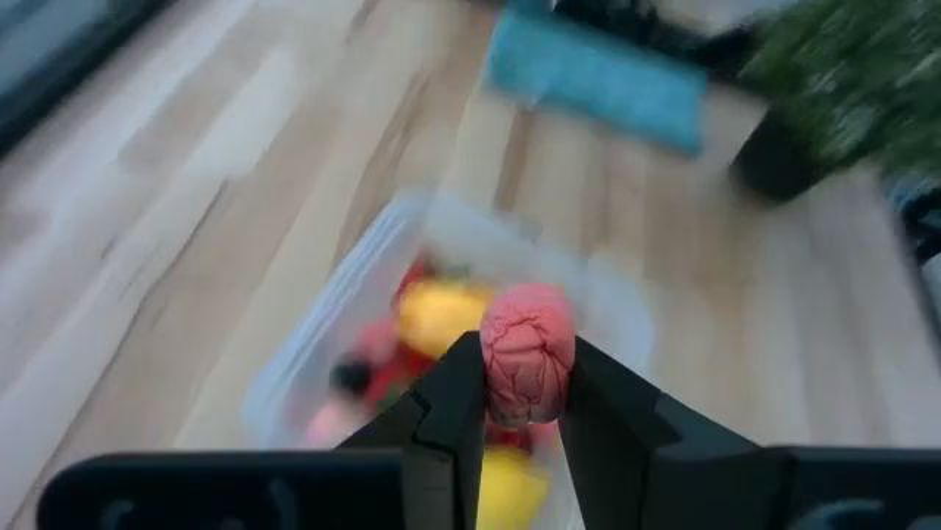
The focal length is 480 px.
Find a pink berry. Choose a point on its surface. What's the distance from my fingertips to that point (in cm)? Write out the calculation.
Where the fingertips would meet: at (518, 353), depth ~ 11.0 cm
Pink berry: at (528, 349), depth ~ 8.9 cm
Forward = object depth - fingertip depth = 8.9 - 11.0 = -2.1 cm
Right of the fingertips ~ 0.0 cm
Down from the fingertips ~ -0.4 cm
Total distance = sqrt(forward**2 + right**2 + down**2) = sqrt((-2.1)**2 + 0.0**2 + (-0.4)**2) = 2.1 cm
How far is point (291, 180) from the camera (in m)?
0.361
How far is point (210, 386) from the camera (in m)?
0.275
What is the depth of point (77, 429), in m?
0.250
